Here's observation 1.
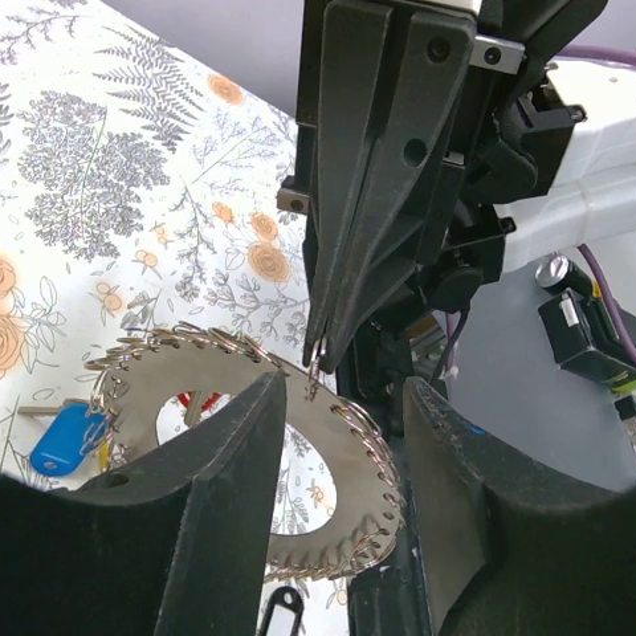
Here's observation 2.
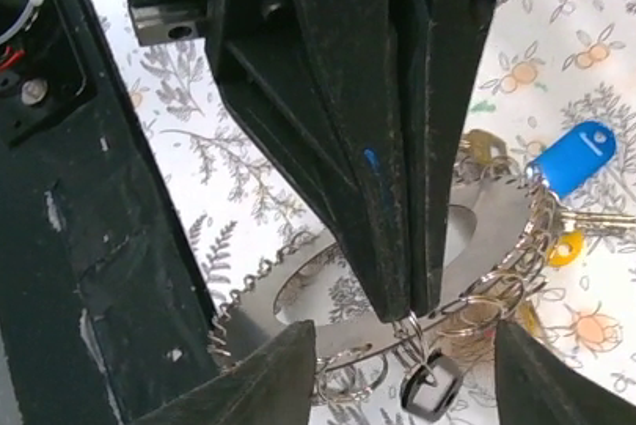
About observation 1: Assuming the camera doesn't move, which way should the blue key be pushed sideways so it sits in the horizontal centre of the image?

Right.

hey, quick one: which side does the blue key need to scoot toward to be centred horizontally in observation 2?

Left.

